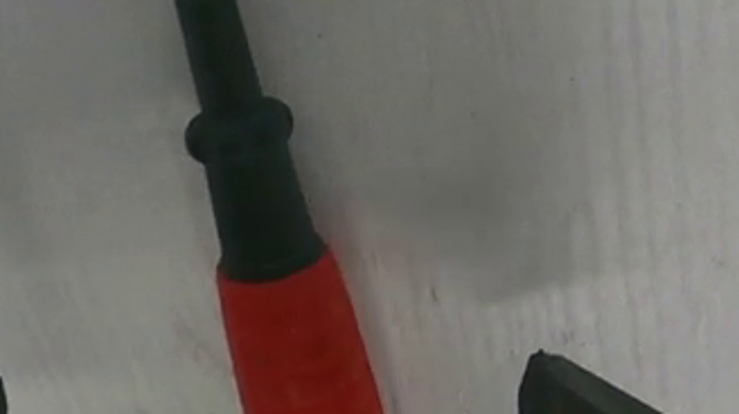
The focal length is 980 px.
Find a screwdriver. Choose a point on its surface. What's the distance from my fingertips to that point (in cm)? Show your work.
Where the fingertips would meet: pixel (265, 363), depth ≈ 14.9 cm
Screwdriver: pixel (303, 367), depth ≈ 15.1 cm
Ahead = object depth − fingertip depth = 15.1 − 14.9 = 0.2 cm
Right of the fingertips ≈ 0.6 cm
Down from the fingertips ≈ 0.1 cm
Distance = √(ahead² + right² + down²) = √(0.2² + 0.6² + 0.1²) = 0.6 cm
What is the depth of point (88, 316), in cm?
17.0
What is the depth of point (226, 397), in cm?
17.7
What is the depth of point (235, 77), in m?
0.140
